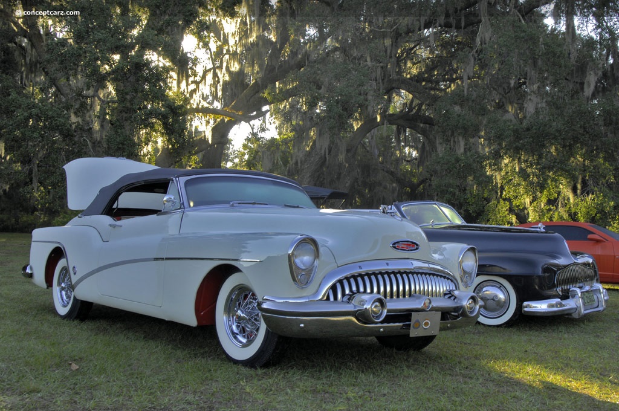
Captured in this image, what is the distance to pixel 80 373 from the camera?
4.01 metres

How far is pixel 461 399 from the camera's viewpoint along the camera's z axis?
11.8ft

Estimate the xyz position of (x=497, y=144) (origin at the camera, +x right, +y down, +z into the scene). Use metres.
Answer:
(5.84, -1.91, 17.89)

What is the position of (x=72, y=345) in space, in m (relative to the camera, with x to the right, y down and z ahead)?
(-2.01, 1.19, 4.87)

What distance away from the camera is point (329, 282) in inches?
150

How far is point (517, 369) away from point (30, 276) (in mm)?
5779

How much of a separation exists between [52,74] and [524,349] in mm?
14757

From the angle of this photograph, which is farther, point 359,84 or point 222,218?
point 359,84

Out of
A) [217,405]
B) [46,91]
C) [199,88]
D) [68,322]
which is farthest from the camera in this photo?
[199,88]

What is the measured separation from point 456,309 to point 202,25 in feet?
55.7

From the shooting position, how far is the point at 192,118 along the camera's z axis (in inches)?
854

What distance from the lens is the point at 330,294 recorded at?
382 cm

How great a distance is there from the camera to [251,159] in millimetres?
23203

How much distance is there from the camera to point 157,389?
3.67 meters

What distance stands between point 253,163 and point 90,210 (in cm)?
1734

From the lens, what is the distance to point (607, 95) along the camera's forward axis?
58.2 feet

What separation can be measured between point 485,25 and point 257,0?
26.9ft

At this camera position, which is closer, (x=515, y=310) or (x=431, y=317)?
(x=431, y=317)

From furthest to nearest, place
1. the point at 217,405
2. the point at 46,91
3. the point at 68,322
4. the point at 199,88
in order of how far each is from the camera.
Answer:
the point at 199,88 → the point at 46,91 → the point at 68,322 → the point at 217,405

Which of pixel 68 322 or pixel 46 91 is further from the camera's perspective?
pixel 46 91

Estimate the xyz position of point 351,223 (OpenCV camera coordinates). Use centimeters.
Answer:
(30, 13, 413)

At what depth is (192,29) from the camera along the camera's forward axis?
19344 millimetres

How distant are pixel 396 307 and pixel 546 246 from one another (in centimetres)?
373
